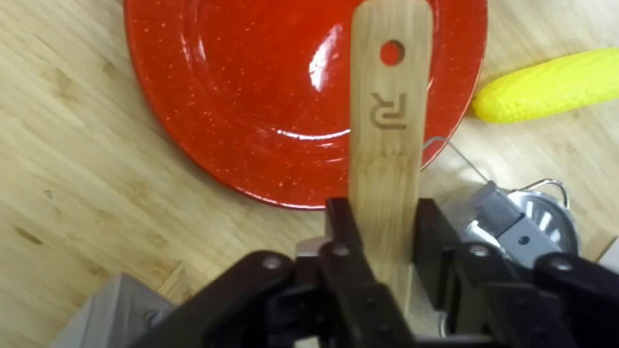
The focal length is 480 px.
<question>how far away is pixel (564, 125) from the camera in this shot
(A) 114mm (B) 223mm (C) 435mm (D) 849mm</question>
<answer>C</answer>
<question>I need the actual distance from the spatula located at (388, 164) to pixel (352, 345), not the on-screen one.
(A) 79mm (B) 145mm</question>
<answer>A</answer>
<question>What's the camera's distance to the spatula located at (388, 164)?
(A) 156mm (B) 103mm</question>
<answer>A</answer>
